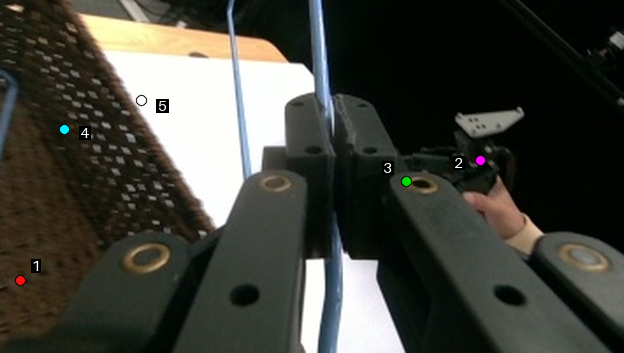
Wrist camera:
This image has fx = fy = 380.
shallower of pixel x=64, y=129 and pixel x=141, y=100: pixel x=64, y=129
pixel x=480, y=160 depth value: 47 cm
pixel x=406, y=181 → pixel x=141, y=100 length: 41 cm
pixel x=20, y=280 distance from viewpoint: 24 cm
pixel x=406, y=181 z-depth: 8 cm
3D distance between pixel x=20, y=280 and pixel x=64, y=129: 12 cm
